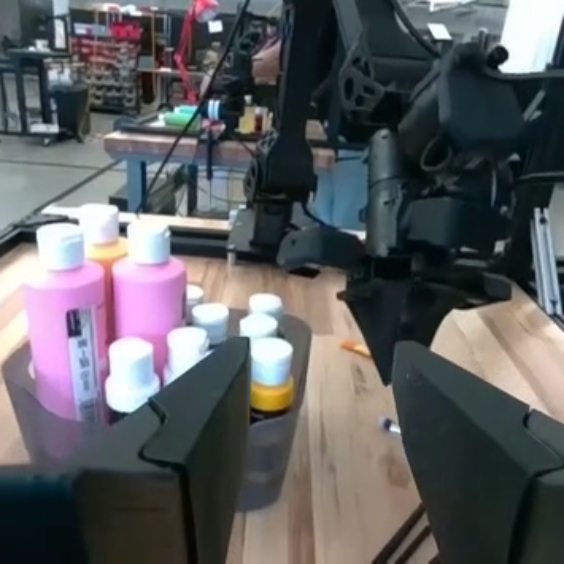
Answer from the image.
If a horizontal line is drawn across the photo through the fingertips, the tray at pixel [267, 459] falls below it.
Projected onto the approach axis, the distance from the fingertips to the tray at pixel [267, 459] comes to 17.0 centimetres.
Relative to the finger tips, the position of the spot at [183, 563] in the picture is lower.
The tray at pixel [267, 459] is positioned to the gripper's left.
